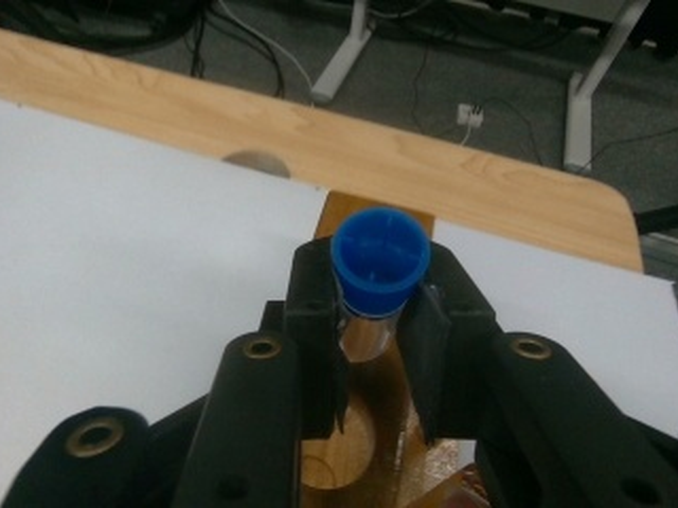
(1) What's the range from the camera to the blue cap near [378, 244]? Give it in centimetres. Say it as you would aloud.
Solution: nine centimetres
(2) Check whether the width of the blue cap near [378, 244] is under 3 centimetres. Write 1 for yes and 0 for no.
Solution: 1
